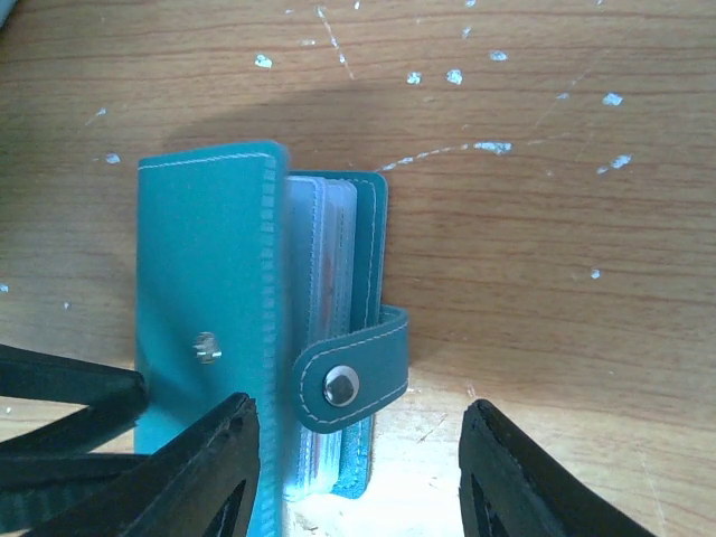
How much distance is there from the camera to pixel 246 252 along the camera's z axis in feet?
0.34

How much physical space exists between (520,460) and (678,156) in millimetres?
104

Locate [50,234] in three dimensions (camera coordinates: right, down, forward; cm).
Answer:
(-12.0, -1.3, 17.0)

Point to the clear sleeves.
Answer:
[324,257]

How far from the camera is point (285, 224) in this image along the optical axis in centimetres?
10.4

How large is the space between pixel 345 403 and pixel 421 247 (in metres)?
0.05

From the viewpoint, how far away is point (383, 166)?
5.48 inches

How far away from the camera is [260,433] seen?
10.5cm

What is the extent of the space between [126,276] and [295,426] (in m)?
0.09

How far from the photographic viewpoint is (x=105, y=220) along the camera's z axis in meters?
0.16

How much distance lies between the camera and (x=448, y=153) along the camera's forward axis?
0.13 m

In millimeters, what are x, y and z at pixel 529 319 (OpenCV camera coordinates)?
(51, 16, 130)

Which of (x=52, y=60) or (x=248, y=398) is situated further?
(x=52, y=60)

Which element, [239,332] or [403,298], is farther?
[403,298]

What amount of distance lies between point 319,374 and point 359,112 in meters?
0.08

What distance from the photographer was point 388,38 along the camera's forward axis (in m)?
0.14

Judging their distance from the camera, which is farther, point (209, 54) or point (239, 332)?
point (209, 54)

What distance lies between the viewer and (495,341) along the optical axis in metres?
0.13

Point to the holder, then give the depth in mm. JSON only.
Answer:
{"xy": [207, 280], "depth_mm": 113}
